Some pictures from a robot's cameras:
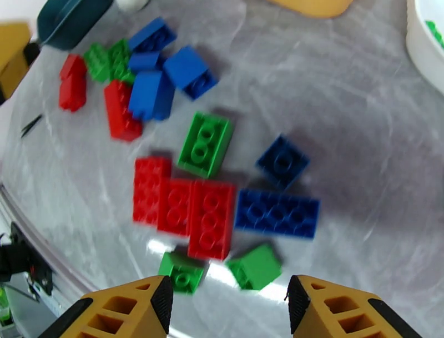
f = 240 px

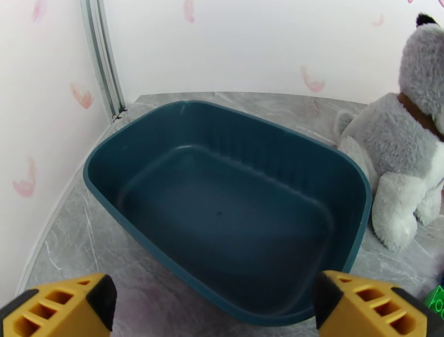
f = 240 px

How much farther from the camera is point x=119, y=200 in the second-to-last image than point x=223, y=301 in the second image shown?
0.132 m
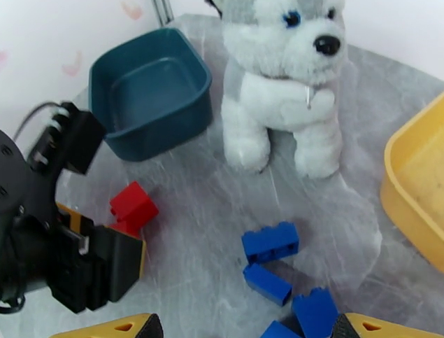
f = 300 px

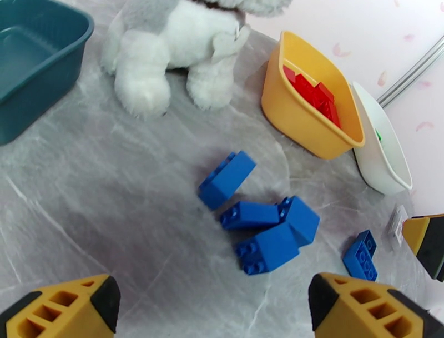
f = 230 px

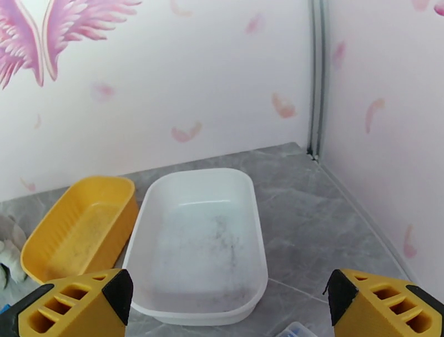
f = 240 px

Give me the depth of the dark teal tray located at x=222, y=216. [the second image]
0.224 m
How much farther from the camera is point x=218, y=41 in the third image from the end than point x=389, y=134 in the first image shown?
0.351 m
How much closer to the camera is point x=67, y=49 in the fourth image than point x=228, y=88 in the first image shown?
0.082 m
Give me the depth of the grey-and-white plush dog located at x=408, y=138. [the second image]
0.143 m
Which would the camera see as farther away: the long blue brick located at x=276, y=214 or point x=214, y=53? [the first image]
point x=214, y=53
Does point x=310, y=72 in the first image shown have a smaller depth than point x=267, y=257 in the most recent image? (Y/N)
Y
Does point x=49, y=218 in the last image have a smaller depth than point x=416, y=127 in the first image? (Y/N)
N
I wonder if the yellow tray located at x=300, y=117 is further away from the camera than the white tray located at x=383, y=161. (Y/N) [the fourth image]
N
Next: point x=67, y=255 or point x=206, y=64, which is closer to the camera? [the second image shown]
point x=67, y=255
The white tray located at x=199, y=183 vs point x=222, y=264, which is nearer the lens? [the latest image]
point x=222, y=264
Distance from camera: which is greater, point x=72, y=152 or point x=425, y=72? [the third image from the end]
point x=425, y=72
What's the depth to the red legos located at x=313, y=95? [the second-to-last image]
0.346 m
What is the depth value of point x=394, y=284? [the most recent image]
0.065 m
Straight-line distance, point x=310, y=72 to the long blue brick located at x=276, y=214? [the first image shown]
0.131 m
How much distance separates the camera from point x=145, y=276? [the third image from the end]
0.277 m
